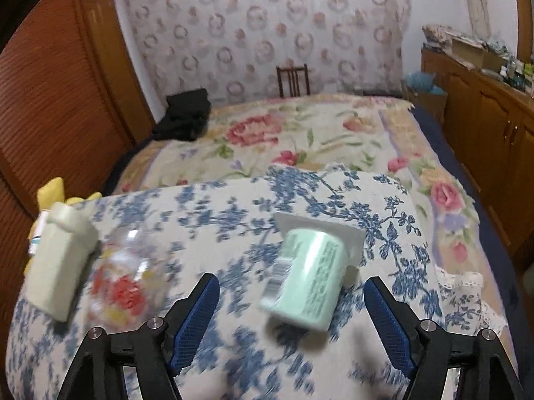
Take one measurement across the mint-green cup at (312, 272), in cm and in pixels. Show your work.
Physical size ≈ 4.6 cm
Opposite edges: (270, 266), (344, 278)
Size in the image = √((344 − 270)² + (278 − 266)²) = 75 px
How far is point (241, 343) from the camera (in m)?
0.147
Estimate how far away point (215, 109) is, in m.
1.219
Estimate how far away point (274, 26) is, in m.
1.274
